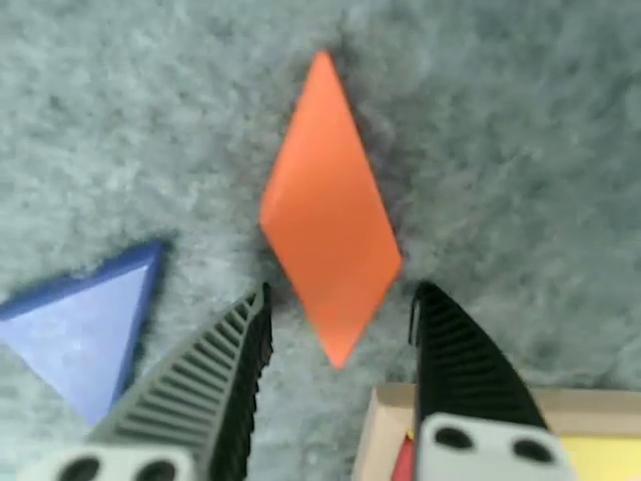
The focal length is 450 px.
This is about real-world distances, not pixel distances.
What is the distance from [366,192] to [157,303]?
0.060 m

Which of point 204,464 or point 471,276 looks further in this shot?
point 471,276

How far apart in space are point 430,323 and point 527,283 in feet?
0.100

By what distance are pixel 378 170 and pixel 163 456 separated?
0.067 metres

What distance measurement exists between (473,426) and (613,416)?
0.270ft

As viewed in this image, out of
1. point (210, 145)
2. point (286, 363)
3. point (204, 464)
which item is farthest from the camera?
point (286, 363)

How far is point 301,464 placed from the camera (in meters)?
0.147

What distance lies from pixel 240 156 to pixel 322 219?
22 mm

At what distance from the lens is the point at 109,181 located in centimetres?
9.8

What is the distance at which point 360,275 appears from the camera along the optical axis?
10.5 cm

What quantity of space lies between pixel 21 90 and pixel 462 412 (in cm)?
10.3

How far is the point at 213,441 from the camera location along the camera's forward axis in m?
0.076

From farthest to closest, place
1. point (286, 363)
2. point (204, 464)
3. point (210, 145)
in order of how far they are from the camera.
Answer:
point (286, 363) → point (210, 145) → point (204, 464)

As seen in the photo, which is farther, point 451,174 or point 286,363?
point 286,363

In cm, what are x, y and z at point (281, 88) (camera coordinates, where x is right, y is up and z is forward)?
(-0.7, 3.1, 9.0)

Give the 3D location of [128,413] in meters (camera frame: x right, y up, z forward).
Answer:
(-0.034, -0.030, 0.081)

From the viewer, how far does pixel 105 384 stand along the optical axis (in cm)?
11.6

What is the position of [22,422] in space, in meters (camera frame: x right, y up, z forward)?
(-0.089, -0.054, 0.135)

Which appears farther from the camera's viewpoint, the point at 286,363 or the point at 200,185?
the point at 286,363

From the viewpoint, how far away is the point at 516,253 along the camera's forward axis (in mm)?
110

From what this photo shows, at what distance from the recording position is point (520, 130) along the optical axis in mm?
96

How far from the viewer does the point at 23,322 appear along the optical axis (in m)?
0.106

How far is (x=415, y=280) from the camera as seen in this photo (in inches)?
4.45
